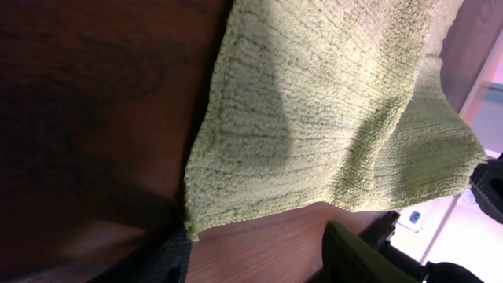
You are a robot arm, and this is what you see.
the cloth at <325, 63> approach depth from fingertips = 5.4 centimeters
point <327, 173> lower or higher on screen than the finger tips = higher
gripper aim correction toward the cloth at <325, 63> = 3.5 centimeters right; 5.3 centimeters up
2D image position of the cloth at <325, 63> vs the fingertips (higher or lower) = higher
